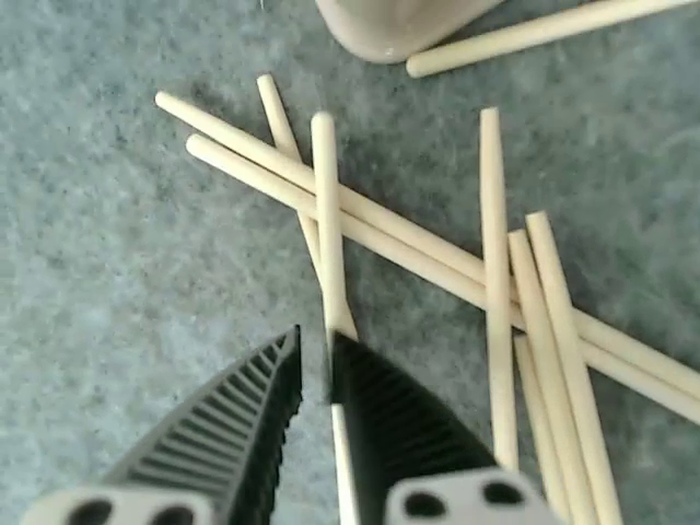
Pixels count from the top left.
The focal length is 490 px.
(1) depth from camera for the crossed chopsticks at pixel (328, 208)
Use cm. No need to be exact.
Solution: 13 cm.
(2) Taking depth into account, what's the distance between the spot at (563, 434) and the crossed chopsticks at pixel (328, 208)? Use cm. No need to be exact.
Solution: 8 cm.
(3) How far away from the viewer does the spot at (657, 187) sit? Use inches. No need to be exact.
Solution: 5 in.
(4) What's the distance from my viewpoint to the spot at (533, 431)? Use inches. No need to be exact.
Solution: 5 in.
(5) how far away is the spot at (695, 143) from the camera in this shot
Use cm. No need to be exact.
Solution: 12 cm.
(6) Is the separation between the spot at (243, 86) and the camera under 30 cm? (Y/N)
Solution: Y.
